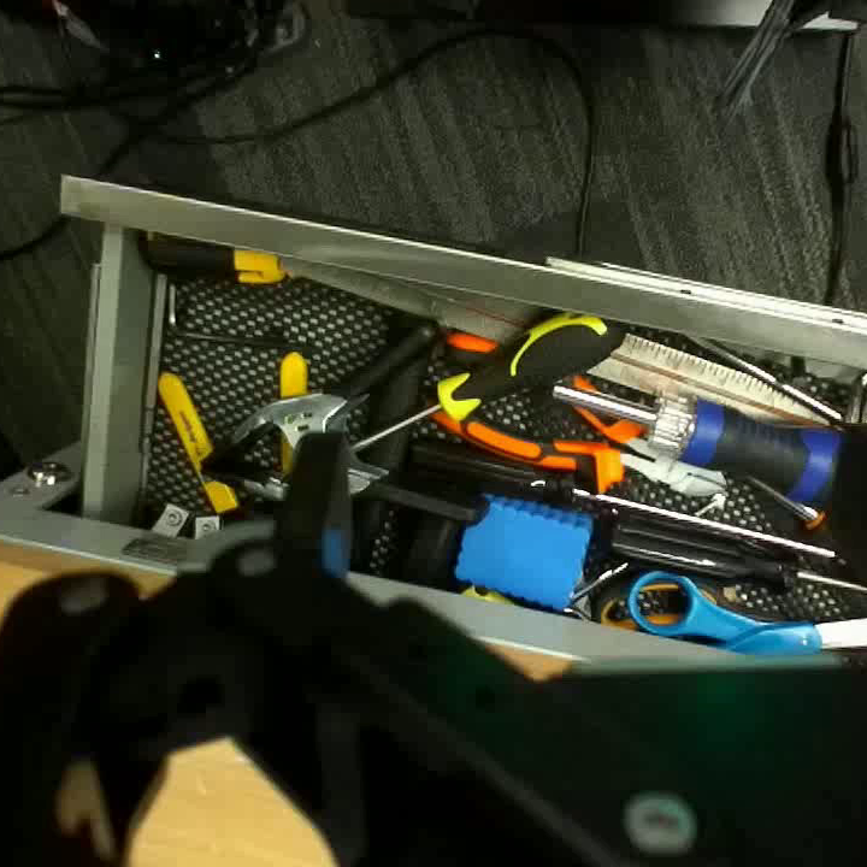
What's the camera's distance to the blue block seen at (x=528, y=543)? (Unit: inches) 18.5
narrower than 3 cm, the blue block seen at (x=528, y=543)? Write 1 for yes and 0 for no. 0
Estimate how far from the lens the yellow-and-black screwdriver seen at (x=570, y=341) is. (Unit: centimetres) 41.7
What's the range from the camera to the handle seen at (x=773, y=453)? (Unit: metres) 0.450
